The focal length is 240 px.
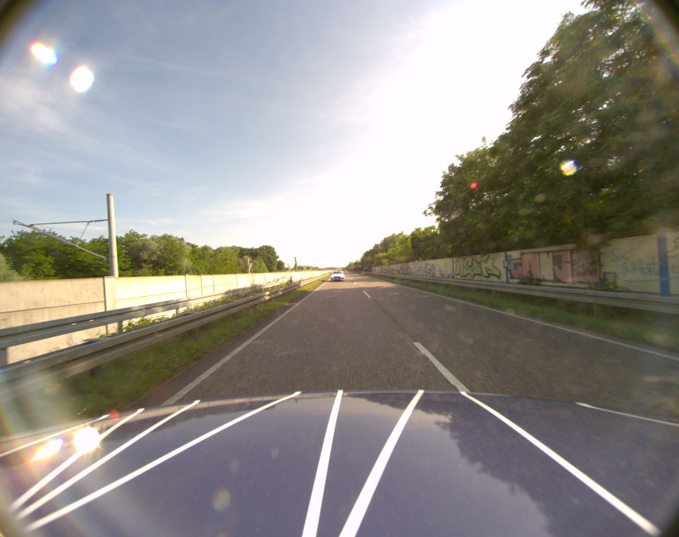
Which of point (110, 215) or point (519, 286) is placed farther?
point (110, 215)

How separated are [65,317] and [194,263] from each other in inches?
2585

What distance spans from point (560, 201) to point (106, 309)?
59.1ft

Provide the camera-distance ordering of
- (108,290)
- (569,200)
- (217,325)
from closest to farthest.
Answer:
(217,325) < (569,200) < (108,290)

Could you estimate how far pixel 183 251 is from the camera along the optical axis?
62.0 meters

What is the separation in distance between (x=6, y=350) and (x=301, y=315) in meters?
6.46

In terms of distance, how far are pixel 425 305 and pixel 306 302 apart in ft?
19.4

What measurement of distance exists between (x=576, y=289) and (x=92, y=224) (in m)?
22.3

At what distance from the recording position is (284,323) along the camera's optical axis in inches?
306

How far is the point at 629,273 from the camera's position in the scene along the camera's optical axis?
702 cm

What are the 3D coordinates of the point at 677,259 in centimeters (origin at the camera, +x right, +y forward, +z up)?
(847, 600, 29)

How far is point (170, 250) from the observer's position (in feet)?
198

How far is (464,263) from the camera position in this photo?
1668cm

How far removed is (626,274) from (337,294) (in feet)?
41.7

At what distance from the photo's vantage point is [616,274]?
7.36 meters

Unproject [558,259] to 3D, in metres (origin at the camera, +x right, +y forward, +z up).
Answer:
(8.52, 9.34, 0.46)

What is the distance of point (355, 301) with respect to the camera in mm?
12778

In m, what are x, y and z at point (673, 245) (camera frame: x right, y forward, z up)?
(8.46, 6.07, 0.64)

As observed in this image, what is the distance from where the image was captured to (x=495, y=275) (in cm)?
1327

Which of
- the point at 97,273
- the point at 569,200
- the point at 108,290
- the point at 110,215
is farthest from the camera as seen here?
the point at 97,273

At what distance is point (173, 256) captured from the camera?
5973 centimetres

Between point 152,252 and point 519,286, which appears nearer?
point 519,286
